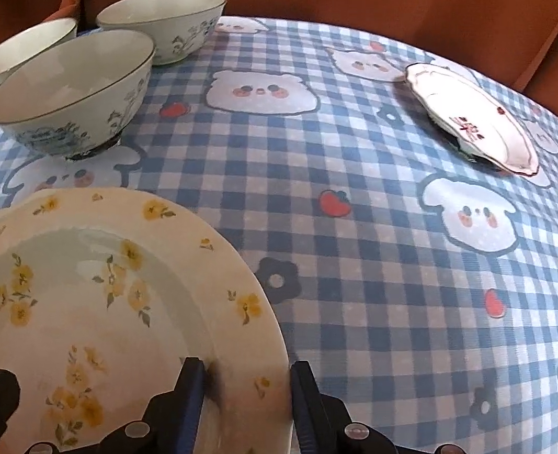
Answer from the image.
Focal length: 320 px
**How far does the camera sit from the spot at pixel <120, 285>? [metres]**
0.133 metres

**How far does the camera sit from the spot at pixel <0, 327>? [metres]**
0.115 metres

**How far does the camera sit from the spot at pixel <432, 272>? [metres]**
0.202 metres

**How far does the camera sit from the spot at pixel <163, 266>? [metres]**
0.126 metres

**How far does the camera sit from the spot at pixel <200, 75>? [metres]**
0.290 metres

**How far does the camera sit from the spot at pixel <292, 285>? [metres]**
0.180 metres

